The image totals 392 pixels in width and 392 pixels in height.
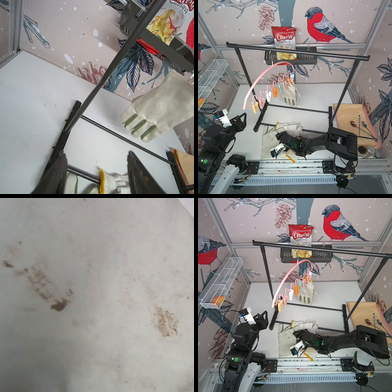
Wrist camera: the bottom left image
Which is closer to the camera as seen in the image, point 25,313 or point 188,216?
point 25,313

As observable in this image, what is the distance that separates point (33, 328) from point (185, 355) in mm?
85

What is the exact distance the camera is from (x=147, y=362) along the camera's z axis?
11.7cm

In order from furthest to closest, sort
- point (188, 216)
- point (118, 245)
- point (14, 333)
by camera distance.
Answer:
1. point (188, 216)
2. point (118, 245)
3. point (14, 333)

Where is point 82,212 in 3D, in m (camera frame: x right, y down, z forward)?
(-0.005, -0.035, 0.110)

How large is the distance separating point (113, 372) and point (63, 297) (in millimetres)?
41

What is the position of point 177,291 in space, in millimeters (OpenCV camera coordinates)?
(51, -2, 136)

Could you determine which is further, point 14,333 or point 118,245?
point 118,245

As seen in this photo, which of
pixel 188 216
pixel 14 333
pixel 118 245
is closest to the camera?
pixel 14 333

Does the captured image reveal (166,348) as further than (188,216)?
No

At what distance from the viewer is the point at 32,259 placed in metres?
0.100

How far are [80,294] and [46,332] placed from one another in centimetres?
2.0

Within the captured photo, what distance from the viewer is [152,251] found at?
0.130 meters

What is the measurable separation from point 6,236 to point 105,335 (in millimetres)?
54

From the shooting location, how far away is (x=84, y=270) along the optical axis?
11.1 centimetres

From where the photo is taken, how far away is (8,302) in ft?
0.316

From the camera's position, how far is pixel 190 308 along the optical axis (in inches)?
5.39

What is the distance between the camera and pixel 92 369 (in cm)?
10.7

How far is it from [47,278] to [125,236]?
4.4 centimetres

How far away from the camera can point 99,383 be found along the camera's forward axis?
107 millimetres

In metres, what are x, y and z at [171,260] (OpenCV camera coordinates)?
(0.048, -0.021, 0.137)

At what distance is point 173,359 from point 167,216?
84 millimetres

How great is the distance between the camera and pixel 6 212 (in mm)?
95
